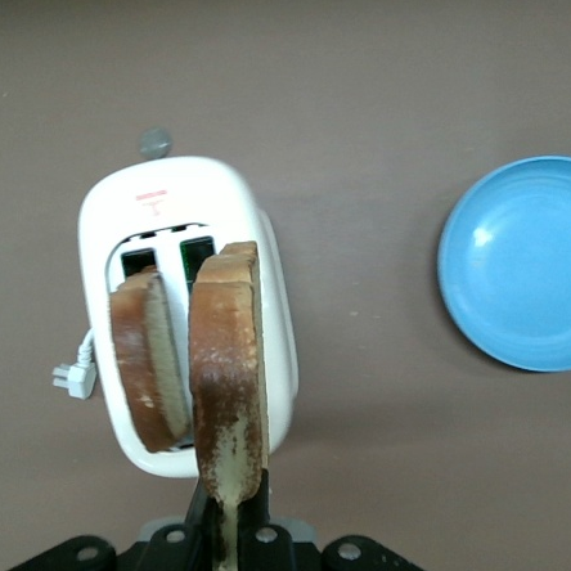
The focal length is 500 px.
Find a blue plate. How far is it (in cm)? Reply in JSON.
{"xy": [549, 261], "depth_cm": 47.0}
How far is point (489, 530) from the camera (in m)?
0.48
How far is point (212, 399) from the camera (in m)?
0.13
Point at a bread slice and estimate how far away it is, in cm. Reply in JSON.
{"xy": [140, 317], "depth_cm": 26.8}
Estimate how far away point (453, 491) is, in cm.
48.5
